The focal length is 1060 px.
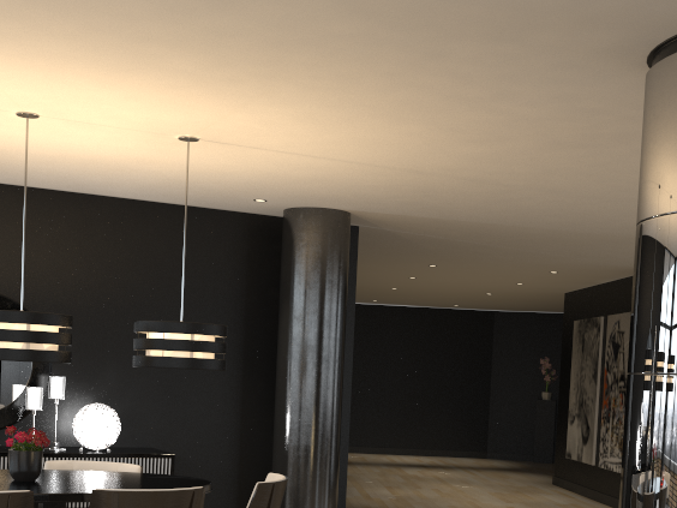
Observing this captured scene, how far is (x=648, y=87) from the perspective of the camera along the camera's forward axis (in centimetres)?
429

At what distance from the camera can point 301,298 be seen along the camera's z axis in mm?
8480

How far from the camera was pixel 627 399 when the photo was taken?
13.8 ft

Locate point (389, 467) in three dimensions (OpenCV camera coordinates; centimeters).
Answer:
(80, 334, 1639)

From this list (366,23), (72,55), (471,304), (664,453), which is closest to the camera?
(664,453)

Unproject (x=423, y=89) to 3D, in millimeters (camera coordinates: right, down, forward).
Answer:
(385, -732, 5010)

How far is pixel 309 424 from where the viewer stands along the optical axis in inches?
329

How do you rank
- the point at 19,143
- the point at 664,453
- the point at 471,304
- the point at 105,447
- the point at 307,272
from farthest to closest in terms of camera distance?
the point at 471,304 → the point at 307,272 → the point at 105,447 → the point at 19,143 → the point at 664,453

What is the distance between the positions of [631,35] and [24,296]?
541 centimetres

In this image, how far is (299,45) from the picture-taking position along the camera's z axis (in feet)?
14.6

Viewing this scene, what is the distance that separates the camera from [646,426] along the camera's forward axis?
3.97 meters

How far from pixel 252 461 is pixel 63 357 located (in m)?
3.48

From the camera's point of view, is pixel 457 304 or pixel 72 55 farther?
pixel 457 304

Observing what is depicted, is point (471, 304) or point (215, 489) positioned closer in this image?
point (215, 489)

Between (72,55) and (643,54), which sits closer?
(643,54)

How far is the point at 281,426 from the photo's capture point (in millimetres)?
8445

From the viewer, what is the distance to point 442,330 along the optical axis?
19.5m

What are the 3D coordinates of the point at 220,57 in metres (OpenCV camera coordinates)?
(-0.50, -0.81, 4.67)

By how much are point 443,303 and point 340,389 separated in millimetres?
9955

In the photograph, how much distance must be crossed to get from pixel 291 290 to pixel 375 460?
973 cm

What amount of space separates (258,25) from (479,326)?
15.7 m

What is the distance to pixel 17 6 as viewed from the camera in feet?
13.6

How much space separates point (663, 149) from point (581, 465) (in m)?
10.3
